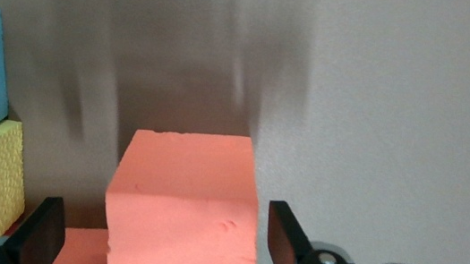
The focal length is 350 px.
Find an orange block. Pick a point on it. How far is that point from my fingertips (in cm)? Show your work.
Where the fingertips would meet: pixel (167, 218), depth ≈ 16.4 cm
Orange block: pixel (183, 200), depth ≈ 13.1 cm
Forward = object depth - fingertip depth = 13.1 - 16.4 = -3.3 cm
Right of the fingertips ≈ 0.8 cm
Down from the fingertips ≈ -2.0 cm
Straight-line distance = √(forward² + right² + down²) = √((-3.3)² + 0.8² + (-2.0)²) = 3.9 cm
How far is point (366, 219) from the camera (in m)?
0.194
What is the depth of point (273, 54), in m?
0.171
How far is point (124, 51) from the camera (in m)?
0.177
